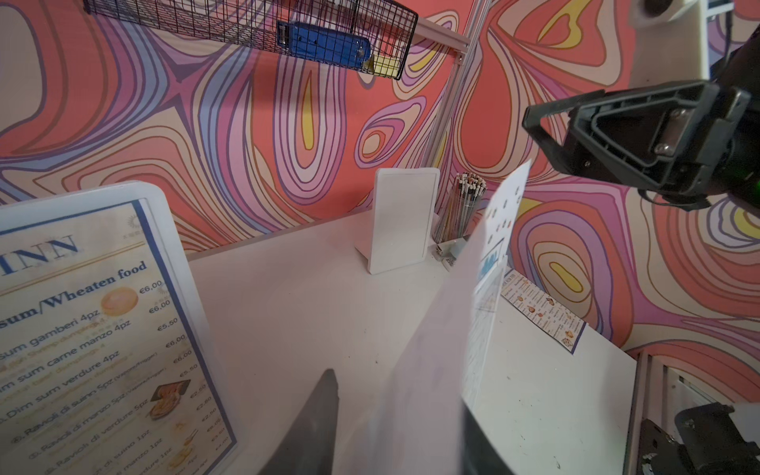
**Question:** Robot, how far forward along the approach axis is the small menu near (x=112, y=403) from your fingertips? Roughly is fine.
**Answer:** Approx. 6 cm

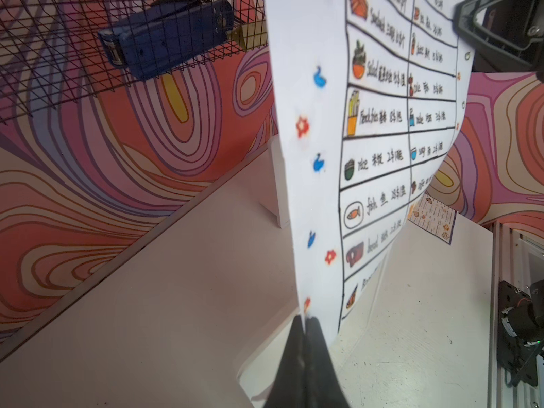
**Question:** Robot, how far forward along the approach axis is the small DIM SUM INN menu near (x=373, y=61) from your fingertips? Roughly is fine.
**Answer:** Approx. 5 cm

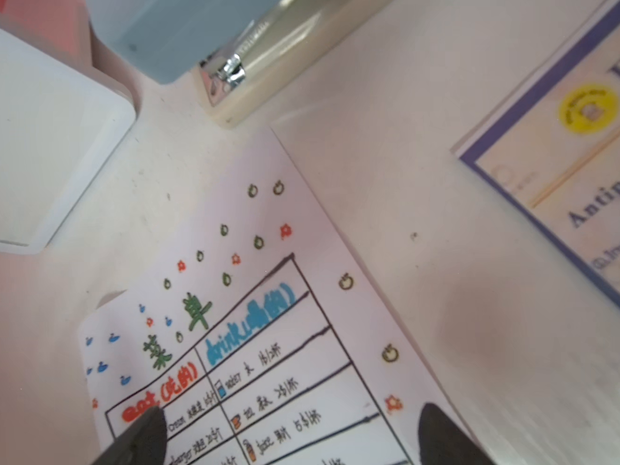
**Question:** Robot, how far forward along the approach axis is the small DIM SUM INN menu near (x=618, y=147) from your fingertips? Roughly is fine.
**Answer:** Approx. 3 cm

